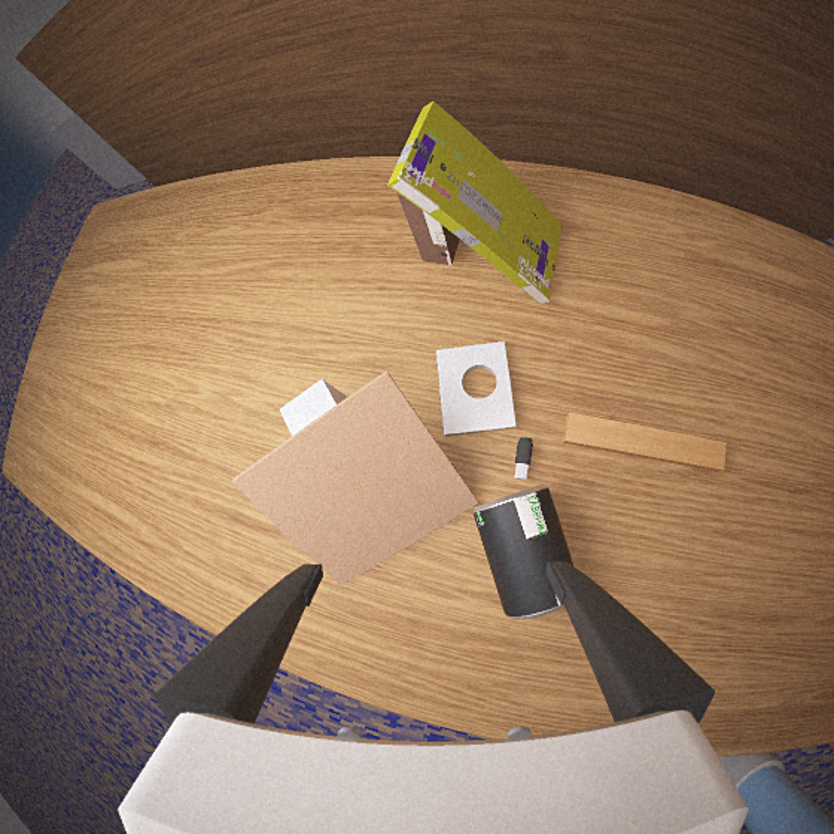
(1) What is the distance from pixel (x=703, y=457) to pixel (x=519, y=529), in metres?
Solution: 0.22 m
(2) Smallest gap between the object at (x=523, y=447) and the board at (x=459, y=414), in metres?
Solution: 0.01 m
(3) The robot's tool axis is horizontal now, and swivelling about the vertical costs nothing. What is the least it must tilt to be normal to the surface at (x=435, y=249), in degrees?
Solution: 0°
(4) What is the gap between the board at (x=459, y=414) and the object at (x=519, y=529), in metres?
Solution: 0.06 m
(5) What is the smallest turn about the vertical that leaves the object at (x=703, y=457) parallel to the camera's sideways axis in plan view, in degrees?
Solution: 13°
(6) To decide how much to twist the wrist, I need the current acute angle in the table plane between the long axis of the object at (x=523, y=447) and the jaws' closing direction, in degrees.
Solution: 79°
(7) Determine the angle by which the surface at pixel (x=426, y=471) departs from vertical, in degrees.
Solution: 50°
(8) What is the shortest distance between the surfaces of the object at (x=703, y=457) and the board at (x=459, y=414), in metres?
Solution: 0.05 m
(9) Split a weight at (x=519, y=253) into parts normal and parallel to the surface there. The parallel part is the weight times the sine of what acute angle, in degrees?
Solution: 53°
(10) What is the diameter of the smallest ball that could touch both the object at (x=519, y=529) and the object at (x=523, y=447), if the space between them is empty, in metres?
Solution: 0.01 m
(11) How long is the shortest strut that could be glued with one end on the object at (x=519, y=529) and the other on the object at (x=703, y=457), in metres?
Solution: 0.05 m
